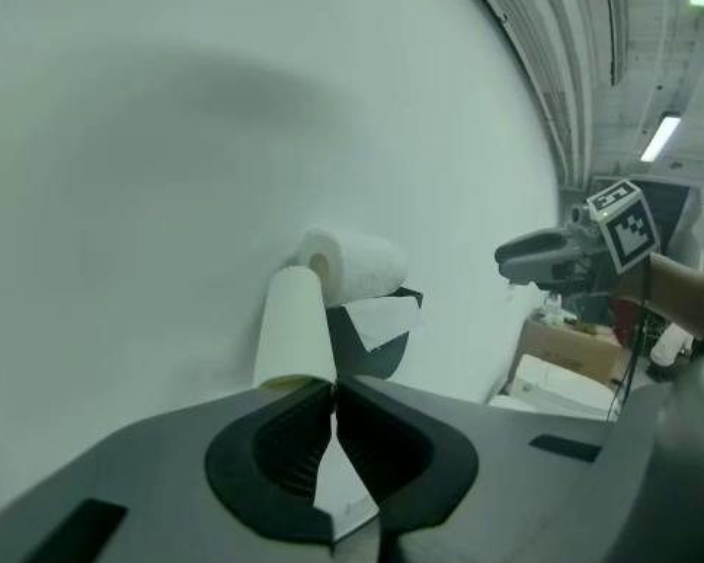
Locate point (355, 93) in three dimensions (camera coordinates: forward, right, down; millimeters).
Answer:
(270, 11, -283)

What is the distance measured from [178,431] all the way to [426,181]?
0.48 m

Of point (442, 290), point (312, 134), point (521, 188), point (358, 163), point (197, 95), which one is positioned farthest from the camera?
point (521, 188)

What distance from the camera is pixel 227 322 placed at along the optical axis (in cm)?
23.0

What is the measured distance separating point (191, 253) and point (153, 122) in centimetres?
14.4

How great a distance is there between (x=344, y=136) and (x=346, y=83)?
0.294ft

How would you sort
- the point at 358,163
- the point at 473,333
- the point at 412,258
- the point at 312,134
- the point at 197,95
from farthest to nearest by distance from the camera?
the point at 473,333 > the point at 412,258 > the point at 358,163 > the point at 312,134 > the point at 197,95

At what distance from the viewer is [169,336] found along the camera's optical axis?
0.19 m

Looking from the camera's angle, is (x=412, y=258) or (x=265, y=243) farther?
(x=412, y=258)

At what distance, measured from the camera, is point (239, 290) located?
9.16 inches

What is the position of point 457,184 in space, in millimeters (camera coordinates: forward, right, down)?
(486, 260, -234)

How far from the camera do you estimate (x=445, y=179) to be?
0.45 meters

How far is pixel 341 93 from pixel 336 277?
26.9 centimetres

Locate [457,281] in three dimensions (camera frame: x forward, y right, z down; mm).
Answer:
(562, 281, 1)

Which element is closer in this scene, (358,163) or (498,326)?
(358,163)

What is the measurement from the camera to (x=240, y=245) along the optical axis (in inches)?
8.81

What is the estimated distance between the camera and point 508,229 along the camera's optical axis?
2.705 feet

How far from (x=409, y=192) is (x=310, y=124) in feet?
0.70

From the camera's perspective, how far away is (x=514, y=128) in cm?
80.5

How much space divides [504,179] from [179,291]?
102.0cm

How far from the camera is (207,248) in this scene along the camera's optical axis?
0.20 meters

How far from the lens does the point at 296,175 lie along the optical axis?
0.25 metres

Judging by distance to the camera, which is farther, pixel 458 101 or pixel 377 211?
pixel 458 101
